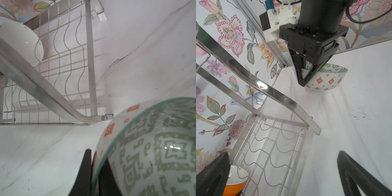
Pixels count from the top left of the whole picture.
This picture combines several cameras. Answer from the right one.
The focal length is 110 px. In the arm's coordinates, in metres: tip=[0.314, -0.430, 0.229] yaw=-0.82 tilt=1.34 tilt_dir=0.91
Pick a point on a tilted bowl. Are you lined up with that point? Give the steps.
Tilted bowl: pixel (327, 79)
Where the gripper would land if lowered straight down: (347, 193)
Offset right in the image ≈ 0.056 m (measured parallel to the ground, though from here the point appears left of the landing spot)
Offset up in the image ≈ 0.124 m
Image right, in the arm's axes = (cos(yaw), sin(yaw)) = (cos(-0.82), sin(-0.82)) = (0.682, -0.731)
Image up, in the arm's axes = (-sin(yaw), cos(yaw)) = (0.731, 0.682)
Move = offset right × image right + offset up × image up = 0.056 × (0.682, -0.731) + 0.124 × (0.731, 0.682) = (0.129, 0.044) m
Goal = tip + move = (0.314, -0.430) + (0.129, 0.044) = (0.443, -0.386) m
Distance to move = √(0.129² + 0.044²) = 0.136 m
Lined up (within 0.02 m)? 0.136 ≥ 0.02, so no
